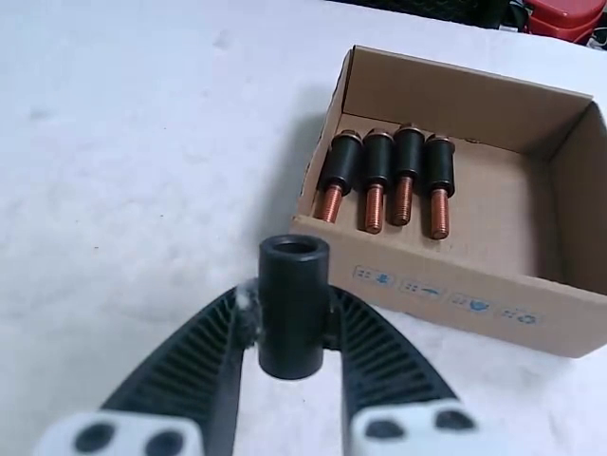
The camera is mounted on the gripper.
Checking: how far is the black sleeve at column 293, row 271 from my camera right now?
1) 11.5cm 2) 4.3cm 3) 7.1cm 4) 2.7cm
1) 11.5cm

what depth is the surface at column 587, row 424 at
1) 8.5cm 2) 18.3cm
2) 18.3cm

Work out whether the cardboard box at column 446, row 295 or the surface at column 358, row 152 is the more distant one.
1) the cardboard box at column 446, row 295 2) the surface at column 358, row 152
2) the surface at column 358, row 152

